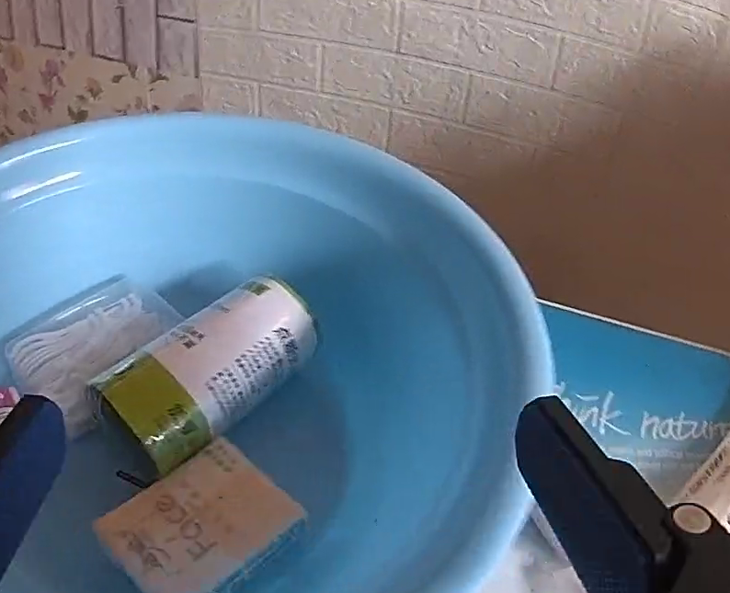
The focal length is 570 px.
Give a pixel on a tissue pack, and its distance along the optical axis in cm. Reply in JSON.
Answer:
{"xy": [202, 530], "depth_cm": 17.6}

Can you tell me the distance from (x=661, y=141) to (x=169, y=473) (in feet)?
2.16

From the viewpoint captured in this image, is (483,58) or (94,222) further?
(483,58)

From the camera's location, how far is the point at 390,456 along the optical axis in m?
0.22

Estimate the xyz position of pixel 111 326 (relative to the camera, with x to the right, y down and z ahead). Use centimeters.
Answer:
(-11.7, 1.6, 24.3)

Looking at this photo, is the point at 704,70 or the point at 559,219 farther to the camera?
the point at 559,219

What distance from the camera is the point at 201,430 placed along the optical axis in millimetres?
198

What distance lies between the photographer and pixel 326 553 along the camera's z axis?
198mm

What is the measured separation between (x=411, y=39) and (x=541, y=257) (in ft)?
1.15

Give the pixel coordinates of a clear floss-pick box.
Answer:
(87, 337)

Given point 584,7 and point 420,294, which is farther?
point 584,7

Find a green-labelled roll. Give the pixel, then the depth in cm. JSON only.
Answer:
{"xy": [211, 374], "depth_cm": 20.2}

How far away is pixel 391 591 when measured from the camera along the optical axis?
0.363 ft

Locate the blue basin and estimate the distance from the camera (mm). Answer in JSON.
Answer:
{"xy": [492, 342], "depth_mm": 176}

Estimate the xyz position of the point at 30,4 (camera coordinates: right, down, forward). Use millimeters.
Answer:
(-587, -516, 774)

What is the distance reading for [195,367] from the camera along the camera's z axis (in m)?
0.20

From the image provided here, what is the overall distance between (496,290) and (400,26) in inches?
21.86

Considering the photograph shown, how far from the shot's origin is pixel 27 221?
22.4cm

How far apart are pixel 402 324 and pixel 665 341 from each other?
0.19 meters

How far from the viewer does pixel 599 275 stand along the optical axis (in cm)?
76.2

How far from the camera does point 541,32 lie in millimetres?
582
